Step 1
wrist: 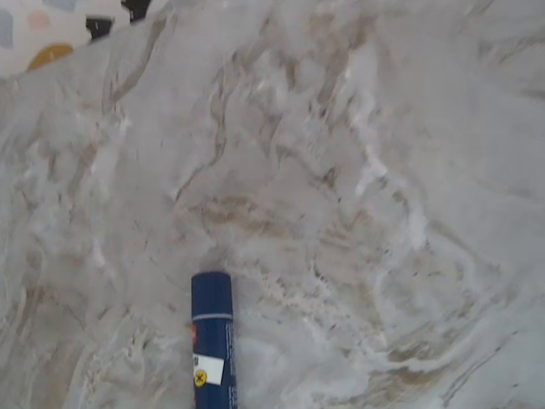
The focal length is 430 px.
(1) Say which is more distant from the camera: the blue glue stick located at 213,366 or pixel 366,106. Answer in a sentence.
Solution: Pixel 366,106 is more distant.
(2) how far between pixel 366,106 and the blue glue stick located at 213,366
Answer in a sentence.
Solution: They're about 18.6 centimeters apart.
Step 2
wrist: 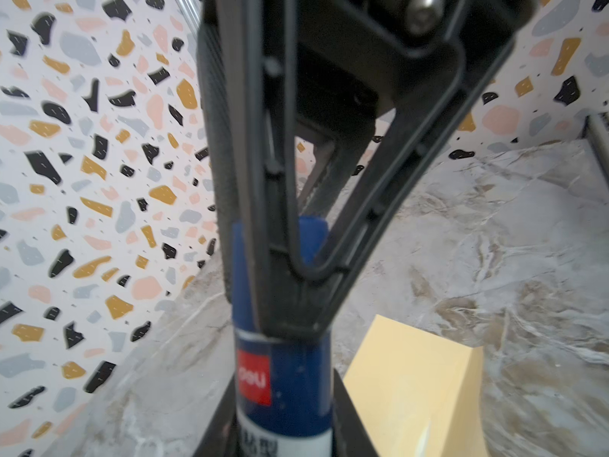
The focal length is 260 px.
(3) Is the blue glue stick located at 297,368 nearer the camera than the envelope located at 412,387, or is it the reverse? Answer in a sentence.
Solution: The blue glue stick is closer.
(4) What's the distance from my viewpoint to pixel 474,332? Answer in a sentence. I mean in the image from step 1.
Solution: Its depth is about 24.4 centimeters.
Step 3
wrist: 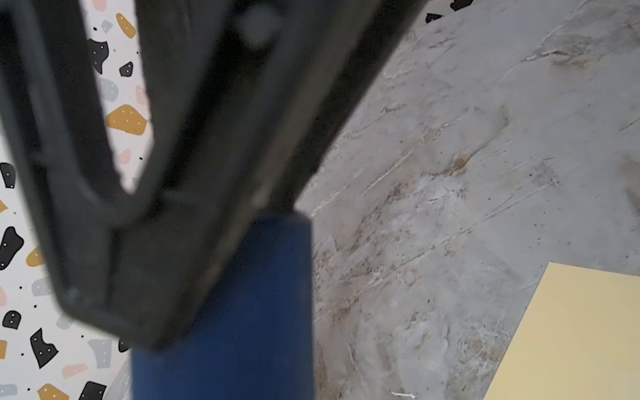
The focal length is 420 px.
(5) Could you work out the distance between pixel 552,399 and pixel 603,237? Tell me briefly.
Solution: approx 11.1 centimeters
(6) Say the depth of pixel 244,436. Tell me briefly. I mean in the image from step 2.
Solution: 5.9 centimeters.
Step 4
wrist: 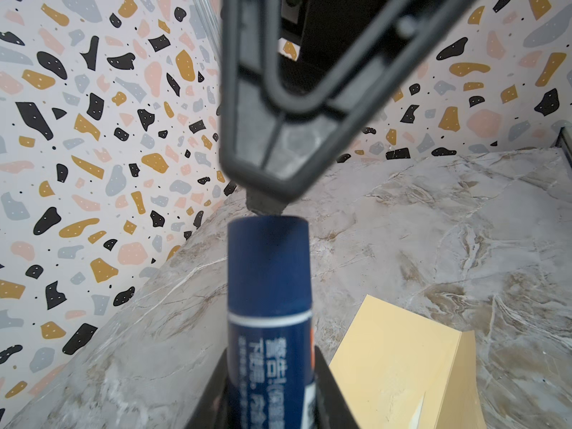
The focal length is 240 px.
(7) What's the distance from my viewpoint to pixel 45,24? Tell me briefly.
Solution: Approximately 40.5 centimeters.
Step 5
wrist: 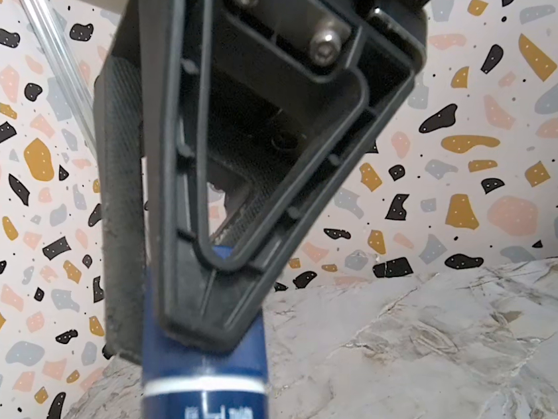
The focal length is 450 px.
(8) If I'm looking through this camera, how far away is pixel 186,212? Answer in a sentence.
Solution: It's roughly 8.3 centimeters from the lens.
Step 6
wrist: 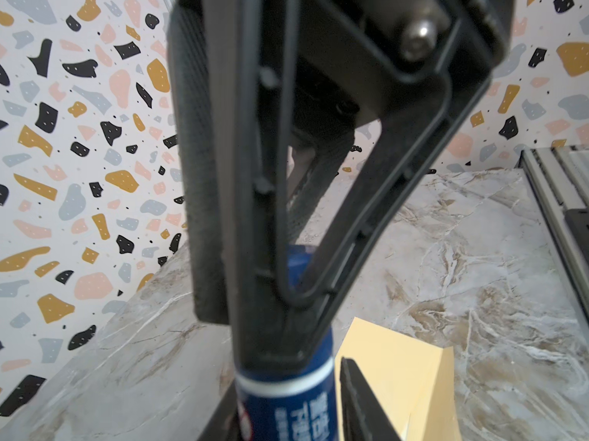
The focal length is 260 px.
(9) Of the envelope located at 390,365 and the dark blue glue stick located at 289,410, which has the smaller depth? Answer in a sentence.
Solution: That's the dark blue glue stick.
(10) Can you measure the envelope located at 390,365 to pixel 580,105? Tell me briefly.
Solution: Close to 57.2 centimeters.
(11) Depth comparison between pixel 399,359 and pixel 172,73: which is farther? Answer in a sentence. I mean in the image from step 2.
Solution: Pixel 172,73 is more distant.
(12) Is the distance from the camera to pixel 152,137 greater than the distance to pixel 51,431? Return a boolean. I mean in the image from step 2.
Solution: True
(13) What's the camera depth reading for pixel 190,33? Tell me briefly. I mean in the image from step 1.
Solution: Approximately 35.5 centimeters.
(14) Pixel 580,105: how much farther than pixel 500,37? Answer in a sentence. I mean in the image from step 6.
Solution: It's 40.7 centimeters farther away.
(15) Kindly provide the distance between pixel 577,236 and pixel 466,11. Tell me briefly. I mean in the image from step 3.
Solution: Somewhere around 37.8 centimeters.
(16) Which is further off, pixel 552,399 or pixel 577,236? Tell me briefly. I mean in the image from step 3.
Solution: Pixel 577,236, by depth.
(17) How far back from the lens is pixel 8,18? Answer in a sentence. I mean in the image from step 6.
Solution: The depth is 42.2 centimeters.
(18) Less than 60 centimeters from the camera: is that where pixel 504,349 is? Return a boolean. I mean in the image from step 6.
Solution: True
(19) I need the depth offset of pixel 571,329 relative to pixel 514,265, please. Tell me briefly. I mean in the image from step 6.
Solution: Just about -7.6 centimeters.
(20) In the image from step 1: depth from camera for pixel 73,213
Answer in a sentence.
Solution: Pixel 73,213 sits about 32.0 centimeters away.
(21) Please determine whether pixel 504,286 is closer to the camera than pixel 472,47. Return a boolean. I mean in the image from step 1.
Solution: True
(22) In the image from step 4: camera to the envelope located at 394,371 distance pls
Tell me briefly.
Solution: Close to 26.1 centimeters.
